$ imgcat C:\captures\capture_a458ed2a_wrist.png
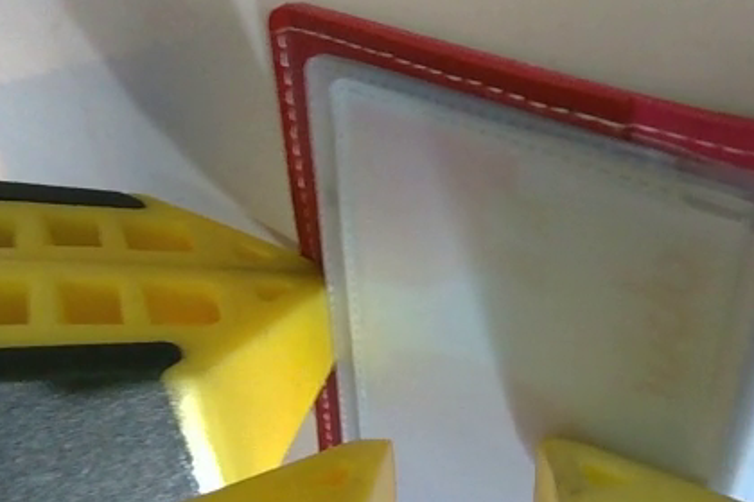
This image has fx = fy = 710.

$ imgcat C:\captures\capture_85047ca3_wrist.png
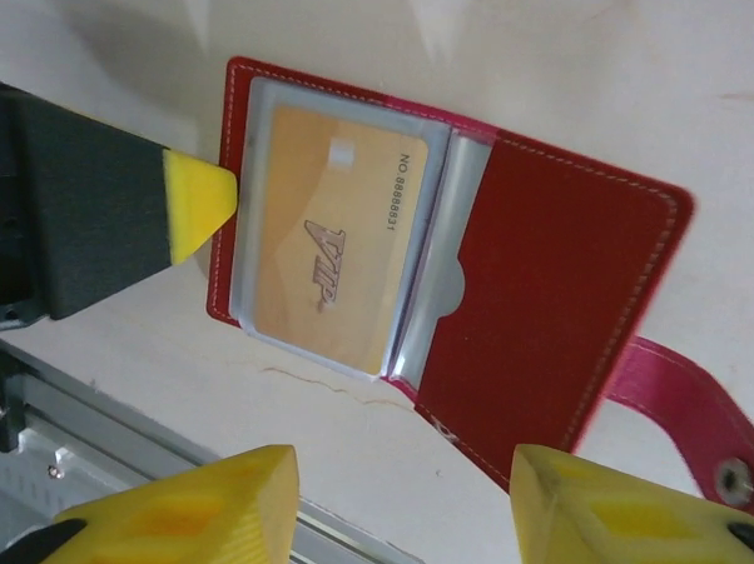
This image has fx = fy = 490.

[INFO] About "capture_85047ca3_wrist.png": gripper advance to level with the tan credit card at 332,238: 9 centimeters
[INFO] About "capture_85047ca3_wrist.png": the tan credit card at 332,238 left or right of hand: left
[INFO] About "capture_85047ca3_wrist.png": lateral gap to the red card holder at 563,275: 4 centimeters right
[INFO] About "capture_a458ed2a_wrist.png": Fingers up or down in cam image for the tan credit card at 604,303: up
